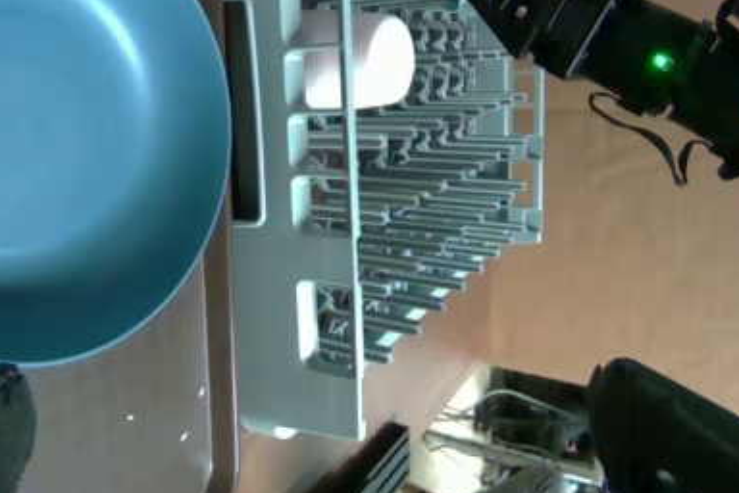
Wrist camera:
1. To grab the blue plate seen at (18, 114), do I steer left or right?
left
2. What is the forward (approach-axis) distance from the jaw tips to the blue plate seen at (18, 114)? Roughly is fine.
21 centimeters
